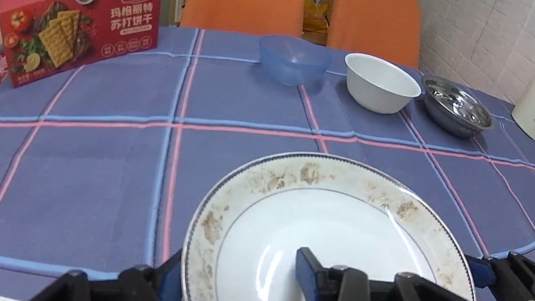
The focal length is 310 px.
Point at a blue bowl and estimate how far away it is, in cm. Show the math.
Position in the image: (293, 52)
Edges: (259, 54), (326, 69)
Apparent span = √((326 - 259)² + (69 - 54)²) = 69 px
Physical span ≈ 8.5 cm
Depth = focal length · physical span / apparent span = 310 · 8.5 / 69 = 38.2 cm
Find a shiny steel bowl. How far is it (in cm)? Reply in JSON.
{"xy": [463, 122], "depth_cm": 36.0}
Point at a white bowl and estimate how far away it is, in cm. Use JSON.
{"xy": [380, 95], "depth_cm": 34.7}
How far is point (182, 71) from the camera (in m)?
0.362
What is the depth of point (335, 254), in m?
0.169
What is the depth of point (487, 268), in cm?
14.8
